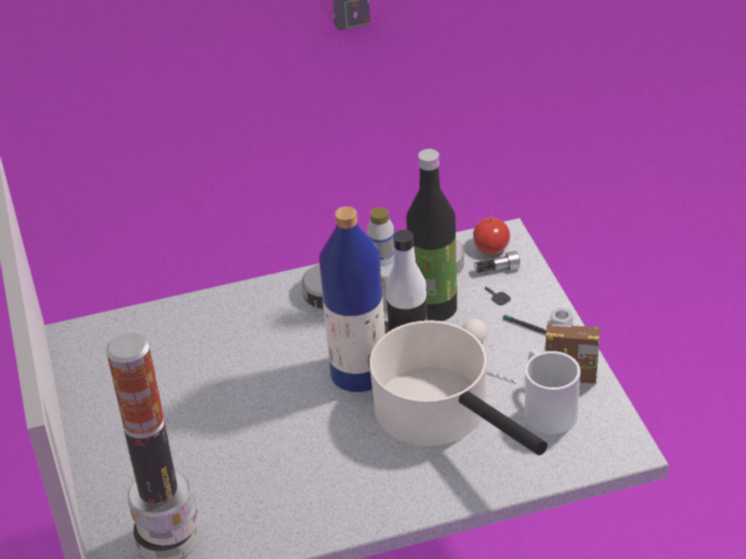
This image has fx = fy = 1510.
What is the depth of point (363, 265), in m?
2.14
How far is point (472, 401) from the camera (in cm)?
212.5
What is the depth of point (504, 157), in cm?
391.6
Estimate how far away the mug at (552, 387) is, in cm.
219.1
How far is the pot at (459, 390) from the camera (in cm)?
229.2
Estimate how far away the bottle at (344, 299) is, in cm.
217.5
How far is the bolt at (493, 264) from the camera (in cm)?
246.2
